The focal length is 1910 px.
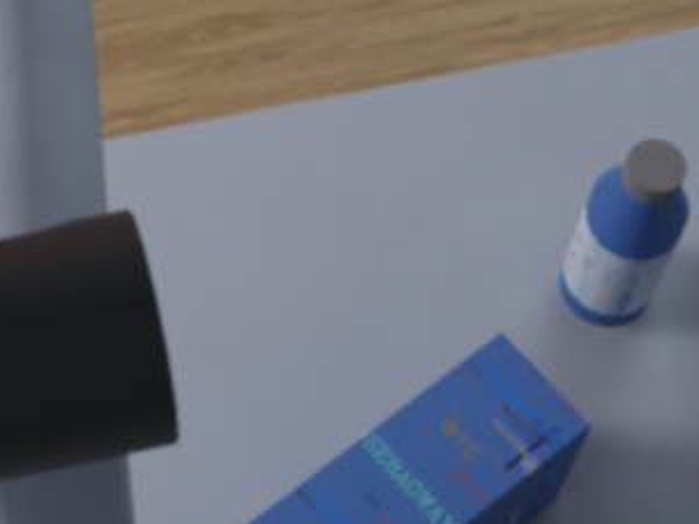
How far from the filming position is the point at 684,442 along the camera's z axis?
3.341 ft

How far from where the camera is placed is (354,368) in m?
1.024

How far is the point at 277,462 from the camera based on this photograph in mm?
995

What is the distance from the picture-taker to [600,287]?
1.012 metres

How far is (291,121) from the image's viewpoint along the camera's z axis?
1.095 m

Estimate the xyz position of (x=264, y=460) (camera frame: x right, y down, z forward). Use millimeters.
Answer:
(-45, 104, 995)

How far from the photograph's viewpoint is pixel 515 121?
1106mm

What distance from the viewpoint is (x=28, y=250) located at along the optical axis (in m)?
0.453

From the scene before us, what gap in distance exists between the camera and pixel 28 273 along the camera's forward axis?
17.56 inches

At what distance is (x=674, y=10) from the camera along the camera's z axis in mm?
2125
